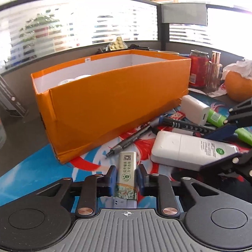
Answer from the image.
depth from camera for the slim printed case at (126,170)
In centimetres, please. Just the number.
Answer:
12.5
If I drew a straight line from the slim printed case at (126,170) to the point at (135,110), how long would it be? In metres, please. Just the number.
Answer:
0.114
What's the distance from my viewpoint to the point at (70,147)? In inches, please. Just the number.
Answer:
7.0
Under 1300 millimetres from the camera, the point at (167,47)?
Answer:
Yes.
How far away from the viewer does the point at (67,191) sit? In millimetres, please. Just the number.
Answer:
74
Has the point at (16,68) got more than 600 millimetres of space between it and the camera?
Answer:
No.
